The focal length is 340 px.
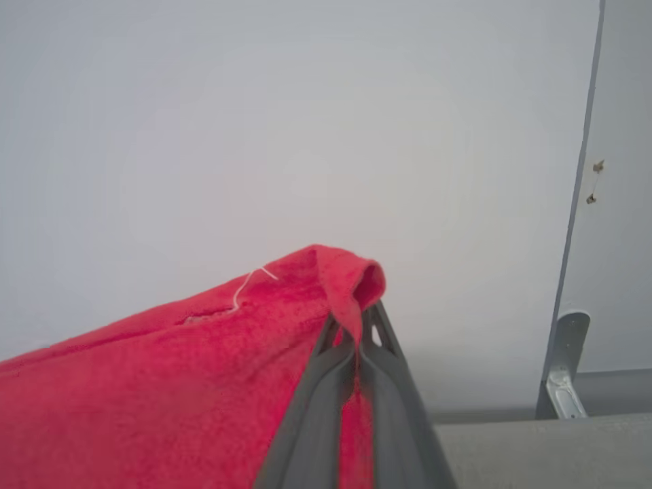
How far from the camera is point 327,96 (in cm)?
27.0

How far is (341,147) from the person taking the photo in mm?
278

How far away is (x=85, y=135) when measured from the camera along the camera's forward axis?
31.4cm

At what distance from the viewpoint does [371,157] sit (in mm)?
279

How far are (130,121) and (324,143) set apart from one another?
0.563ft

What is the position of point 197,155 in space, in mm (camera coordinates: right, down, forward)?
(-111, -77, 299)

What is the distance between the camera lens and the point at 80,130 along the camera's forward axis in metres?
0.315

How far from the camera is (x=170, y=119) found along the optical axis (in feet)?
0.968

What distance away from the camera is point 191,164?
0.303 meters

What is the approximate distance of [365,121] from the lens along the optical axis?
0.268m

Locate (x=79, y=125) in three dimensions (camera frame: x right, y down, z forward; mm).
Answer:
(-223, -108, 315)

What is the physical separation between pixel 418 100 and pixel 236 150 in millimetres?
158

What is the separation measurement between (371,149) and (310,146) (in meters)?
0.051
